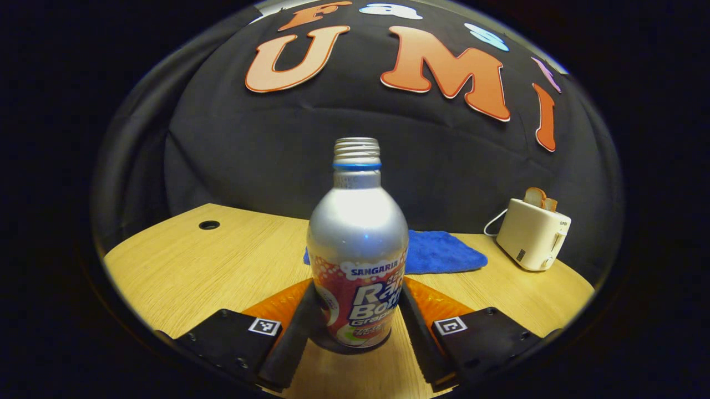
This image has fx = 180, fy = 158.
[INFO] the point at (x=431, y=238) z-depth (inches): 13.6
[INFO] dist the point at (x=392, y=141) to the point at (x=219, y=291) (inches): 16.9
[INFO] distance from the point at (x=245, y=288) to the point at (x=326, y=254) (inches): 7.3
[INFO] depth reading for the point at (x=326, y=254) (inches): 3.4
